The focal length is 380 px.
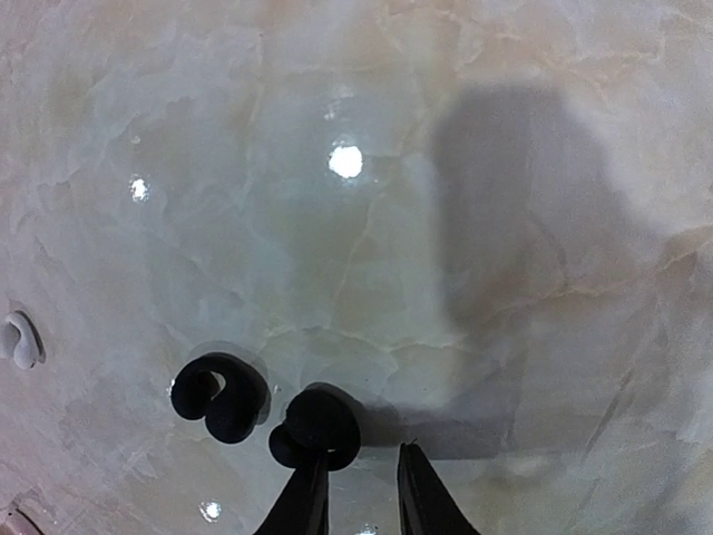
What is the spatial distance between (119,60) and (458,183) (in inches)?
4.05

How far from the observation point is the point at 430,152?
80 millimetres

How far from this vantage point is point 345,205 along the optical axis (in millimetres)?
86

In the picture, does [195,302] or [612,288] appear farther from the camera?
[195,302]

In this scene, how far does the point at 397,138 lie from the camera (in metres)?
0.080

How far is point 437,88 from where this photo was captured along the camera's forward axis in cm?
7.6

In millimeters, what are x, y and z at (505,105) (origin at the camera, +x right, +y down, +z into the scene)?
(32, -35, 74)

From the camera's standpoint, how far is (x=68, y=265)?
107mm

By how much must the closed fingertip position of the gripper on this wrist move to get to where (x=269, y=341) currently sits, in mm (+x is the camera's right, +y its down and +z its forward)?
(-25, -33, 4)

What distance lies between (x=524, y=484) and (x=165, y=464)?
0.419 ft

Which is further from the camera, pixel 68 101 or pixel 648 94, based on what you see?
pixel 68 101

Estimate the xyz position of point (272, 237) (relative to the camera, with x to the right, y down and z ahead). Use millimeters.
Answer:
(-21, -7, 91)

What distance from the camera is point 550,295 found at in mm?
82

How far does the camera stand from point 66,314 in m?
0.113

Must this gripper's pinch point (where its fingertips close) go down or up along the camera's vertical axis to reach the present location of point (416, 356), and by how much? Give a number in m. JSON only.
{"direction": "up", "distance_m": 0.031}

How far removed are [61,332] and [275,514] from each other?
116 millimetres

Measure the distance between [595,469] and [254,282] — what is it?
0.380ft

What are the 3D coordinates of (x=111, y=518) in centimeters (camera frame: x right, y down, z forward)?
(-13.6, 13.9, 14.6)

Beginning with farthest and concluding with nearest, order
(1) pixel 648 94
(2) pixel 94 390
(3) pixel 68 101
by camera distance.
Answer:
(2) pixel 94 390, (3) pixel 68 101, (1) pixel 648 94

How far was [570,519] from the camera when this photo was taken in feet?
0.315

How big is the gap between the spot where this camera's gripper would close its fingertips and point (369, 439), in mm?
8

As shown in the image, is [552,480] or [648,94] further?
[552,480]

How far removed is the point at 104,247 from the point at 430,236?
0.098m

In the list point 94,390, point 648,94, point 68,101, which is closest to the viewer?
point 648,94

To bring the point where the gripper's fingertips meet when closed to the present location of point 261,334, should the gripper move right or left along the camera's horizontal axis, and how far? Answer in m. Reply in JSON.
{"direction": "left", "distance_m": 0.027}

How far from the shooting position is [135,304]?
10.4 cm
